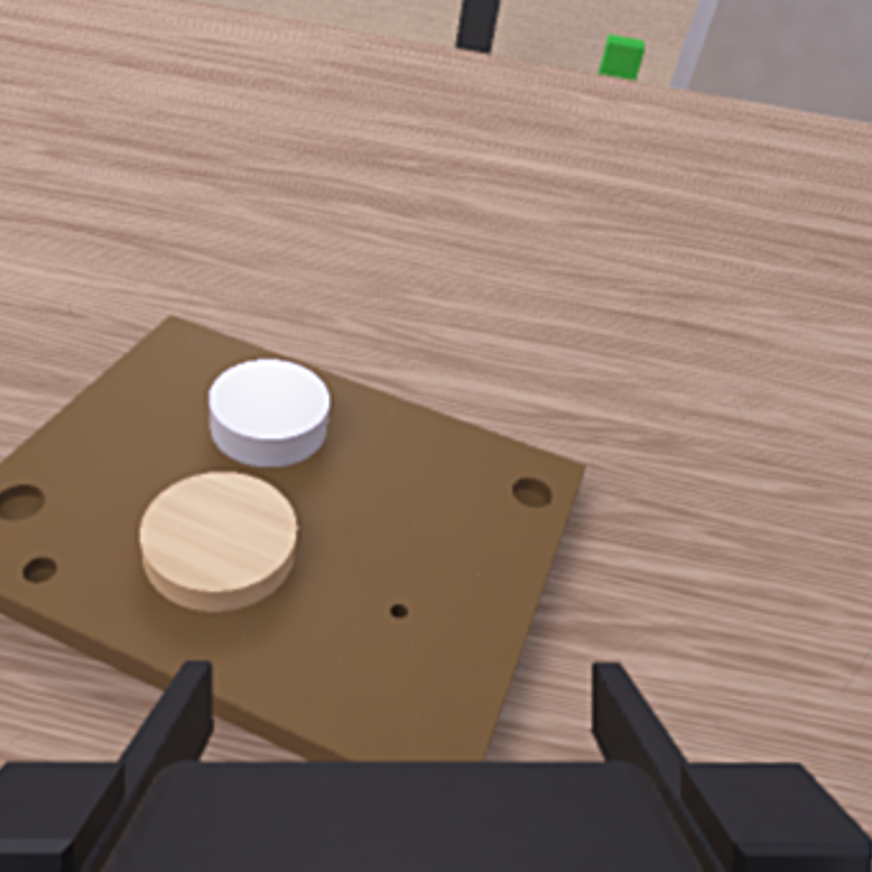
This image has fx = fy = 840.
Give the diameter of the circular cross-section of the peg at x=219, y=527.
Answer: 4.9 centimetres
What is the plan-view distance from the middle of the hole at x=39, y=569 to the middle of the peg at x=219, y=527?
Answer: 5.6 centimetres
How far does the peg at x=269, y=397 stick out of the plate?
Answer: 1.4 centimetres
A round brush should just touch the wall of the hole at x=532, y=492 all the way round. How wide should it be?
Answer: 1.5 centimetres
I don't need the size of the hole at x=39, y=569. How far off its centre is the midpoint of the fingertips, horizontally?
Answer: 13.2 centimetres
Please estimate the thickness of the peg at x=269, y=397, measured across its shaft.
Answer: 4.4 centimetres
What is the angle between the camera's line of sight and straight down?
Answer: 47°
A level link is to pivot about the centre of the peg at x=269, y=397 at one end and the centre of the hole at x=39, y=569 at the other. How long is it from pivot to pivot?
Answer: 9.8 centimetres
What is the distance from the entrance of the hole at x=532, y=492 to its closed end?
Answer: 0.6 centimetres
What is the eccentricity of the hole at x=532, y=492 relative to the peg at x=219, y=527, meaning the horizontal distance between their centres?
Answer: 11.6 centimetres
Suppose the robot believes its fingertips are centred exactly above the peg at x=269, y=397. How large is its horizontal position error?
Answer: 16.1 centimetres
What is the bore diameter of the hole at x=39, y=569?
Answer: 1.0 centimetres
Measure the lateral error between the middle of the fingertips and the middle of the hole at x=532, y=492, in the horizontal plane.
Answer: 14.5 centimetres
